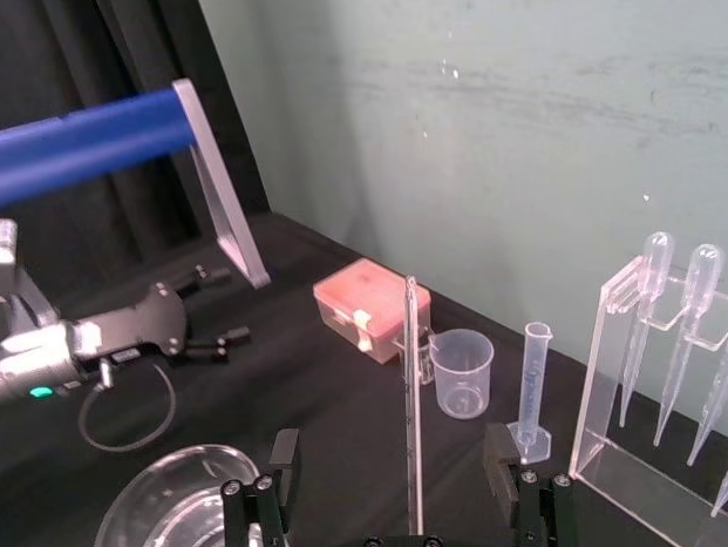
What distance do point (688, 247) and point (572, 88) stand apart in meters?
0.254

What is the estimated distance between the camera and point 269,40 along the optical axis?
113.5 centimetres

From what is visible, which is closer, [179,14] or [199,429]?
[199,429]

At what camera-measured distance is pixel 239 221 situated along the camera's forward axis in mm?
644

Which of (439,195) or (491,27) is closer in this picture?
(491,27)

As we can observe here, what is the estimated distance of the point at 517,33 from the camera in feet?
2.079

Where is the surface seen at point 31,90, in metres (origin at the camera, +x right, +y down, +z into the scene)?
(-0.729, -0.399, 1.009)

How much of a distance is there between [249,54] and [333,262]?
0.830 m

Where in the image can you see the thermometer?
(409, 402)

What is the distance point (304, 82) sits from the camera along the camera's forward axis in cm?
110.5

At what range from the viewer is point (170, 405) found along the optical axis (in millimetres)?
503

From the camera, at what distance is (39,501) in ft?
1.397

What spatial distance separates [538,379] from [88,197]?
1085 mm

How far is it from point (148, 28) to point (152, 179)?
346 millimetres

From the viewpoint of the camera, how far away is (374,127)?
0.976 meters

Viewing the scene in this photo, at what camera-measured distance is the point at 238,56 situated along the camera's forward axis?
1.291 meters

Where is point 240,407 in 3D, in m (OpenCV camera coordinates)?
(-0.130, 0.142, 0.485)

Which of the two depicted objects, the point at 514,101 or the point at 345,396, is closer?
the point at 345,396
